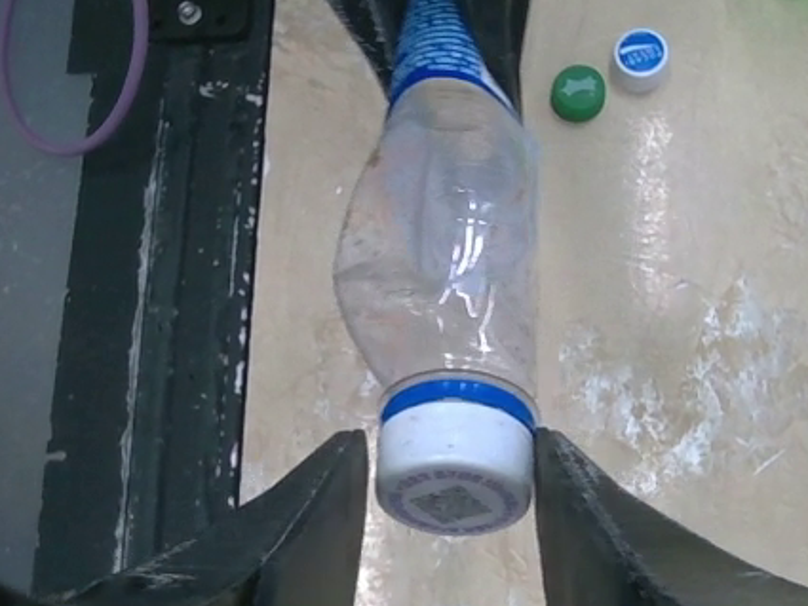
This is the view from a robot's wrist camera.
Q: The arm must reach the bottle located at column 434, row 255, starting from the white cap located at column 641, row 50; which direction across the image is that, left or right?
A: left
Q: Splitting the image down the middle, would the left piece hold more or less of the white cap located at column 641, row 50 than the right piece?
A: less
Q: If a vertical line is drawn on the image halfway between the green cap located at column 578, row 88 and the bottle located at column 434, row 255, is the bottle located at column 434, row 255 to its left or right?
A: left
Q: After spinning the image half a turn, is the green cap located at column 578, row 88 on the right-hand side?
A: no
